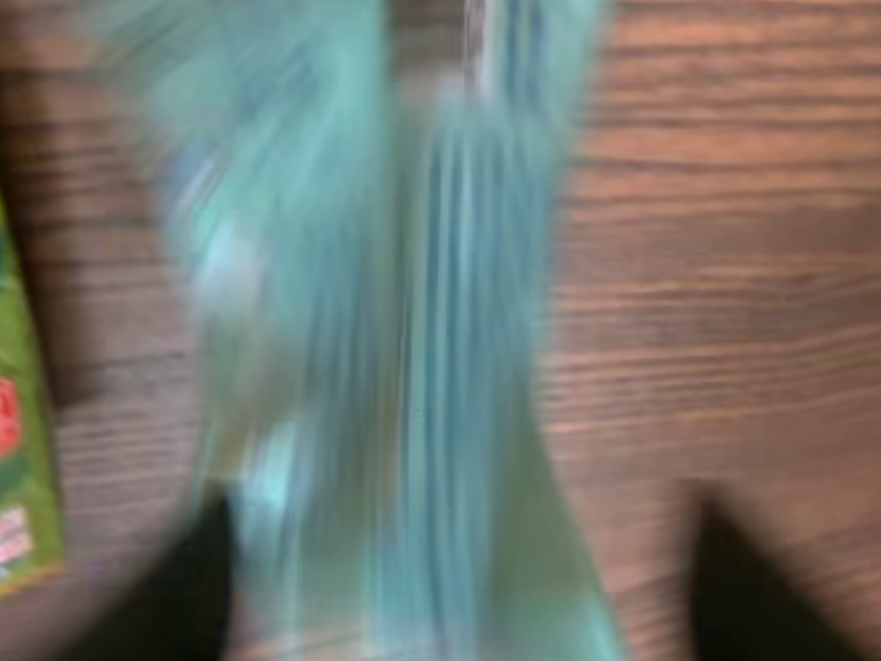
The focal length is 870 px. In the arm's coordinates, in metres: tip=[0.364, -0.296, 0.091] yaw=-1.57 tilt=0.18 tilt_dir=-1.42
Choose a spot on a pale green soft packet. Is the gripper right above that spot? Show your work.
Pale green soft packet: at (354, 171)
Where the gripper would land: (367, 192)
Gap right in the image ≈ -0.003 m
Gap up in the image ≈ 0.005 m
Image right, in the arm's axes = (cos(yaw), sin(yaw)) = (cos(-1.57), sin(-1.57)) = (0.001, -1.000)
Image up, in the arm's axes = (-sin(yaw), cos(yaw)) = (1.000, 0.001)
Move = gap right · image right + gap up · image up = -0.003 · (0.001, -1.000) + 0.005 · (1.000, 0.001) = (0.005, 0.003) m
Target = tip + move = (0.364, -0.296) + (0.005, 0.003) = (0.369, -0.293) m
Length of the move = √(0.005² + 0.003²) = 0.006 m
Lined up (within 0.02 m)? 0.006 < 0.02, so yes
